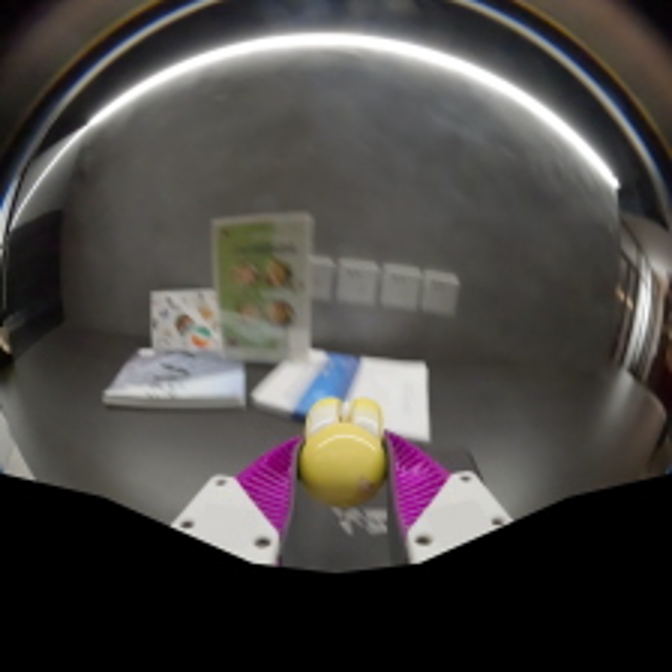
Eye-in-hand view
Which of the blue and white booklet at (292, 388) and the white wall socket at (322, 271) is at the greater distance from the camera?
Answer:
white wall socket
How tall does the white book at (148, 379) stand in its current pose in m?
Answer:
0.022
